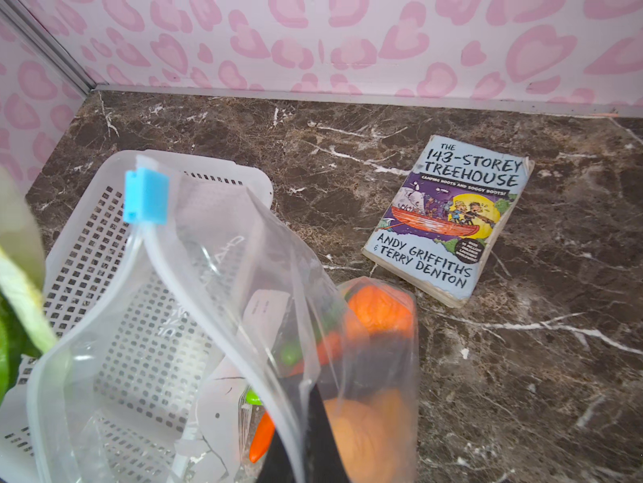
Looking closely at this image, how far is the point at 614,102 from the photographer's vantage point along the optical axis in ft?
1.39

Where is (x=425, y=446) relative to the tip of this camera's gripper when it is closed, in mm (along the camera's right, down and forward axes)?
(119, 155, 204)

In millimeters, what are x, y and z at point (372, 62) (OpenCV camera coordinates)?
(81, -273, 451)

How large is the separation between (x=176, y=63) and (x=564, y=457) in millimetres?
794

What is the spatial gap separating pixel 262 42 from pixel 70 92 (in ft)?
1.69

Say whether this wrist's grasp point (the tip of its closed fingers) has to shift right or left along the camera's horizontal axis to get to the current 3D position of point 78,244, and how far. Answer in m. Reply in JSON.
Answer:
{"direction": "left", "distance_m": 0.324}

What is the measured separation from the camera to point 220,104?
0.52 meters

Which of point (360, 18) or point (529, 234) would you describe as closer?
point (529, 234)

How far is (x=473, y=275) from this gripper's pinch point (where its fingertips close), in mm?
290

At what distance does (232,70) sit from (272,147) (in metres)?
0.19

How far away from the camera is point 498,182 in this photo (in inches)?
14.22

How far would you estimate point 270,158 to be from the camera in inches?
18.05

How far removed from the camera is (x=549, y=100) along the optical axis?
431mm

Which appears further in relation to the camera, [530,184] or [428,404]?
[530,184]

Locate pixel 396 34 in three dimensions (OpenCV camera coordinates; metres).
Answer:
(0.108, -0.284, 0.408)

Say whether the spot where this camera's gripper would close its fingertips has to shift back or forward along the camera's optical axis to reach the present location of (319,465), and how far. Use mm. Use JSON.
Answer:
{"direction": "back", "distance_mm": 33}

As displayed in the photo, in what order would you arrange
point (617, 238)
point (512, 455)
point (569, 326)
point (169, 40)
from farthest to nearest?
point (169, 40), point (617, 238), point (569, 326), point (512, 455)

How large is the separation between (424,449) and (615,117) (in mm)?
491

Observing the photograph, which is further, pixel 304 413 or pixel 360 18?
pixel 360 18

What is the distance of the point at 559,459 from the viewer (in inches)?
11.24

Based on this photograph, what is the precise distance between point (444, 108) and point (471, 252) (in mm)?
242

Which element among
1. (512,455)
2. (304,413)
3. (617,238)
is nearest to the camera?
(304,413)

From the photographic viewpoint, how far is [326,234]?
397 mm

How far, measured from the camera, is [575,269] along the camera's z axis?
0.34 meters

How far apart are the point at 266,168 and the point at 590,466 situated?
50.6 centimetres

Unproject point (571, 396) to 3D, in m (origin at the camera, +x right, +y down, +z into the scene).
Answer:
(0.259, 0.151, 0.303)

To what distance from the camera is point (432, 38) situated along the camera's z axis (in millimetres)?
403
